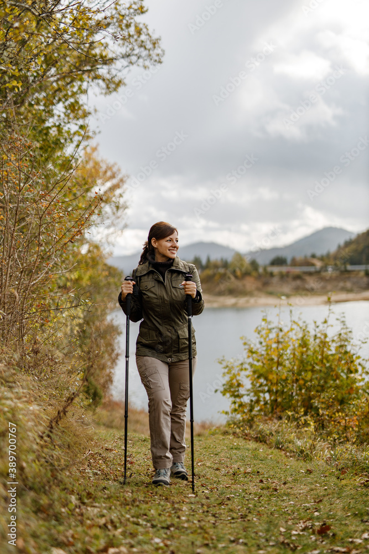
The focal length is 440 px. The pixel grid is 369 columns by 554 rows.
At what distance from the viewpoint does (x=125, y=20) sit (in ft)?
25.6

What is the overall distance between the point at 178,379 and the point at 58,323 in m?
2.38

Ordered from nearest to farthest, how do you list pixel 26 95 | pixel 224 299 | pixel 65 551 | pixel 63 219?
pixel 65 551, pixel 63 219, pixel 26 95, pixel 224 299

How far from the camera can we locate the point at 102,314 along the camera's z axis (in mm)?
11336

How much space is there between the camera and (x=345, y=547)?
3.22 meters

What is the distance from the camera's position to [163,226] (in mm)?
4879

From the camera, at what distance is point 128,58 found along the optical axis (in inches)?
339

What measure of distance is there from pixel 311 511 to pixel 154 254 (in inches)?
118

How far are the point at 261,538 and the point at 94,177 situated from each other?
1416 centimetres

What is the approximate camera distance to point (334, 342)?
30.1 ft

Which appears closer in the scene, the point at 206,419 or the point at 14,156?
the point at 14,156

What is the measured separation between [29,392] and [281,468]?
12.6 ft

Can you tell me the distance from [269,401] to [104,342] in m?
4.77

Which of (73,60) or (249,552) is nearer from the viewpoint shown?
(249,552)

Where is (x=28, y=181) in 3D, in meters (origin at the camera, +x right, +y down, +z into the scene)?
(-2.21, -1.35, 6.30)

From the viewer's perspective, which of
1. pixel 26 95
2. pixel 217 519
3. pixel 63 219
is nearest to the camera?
pixel 217 519

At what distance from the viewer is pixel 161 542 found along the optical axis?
316cm

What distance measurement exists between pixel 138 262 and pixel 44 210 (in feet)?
4.59

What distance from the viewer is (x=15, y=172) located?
20.0 ft

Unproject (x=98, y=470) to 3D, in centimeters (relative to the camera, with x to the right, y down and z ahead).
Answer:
(-91, 204, 469)

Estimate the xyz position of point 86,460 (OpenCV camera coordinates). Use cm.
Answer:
(-105, 197, 478)

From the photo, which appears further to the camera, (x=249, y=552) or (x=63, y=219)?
(x=63, y=219)

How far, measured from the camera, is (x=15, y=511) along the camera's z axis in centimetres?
283
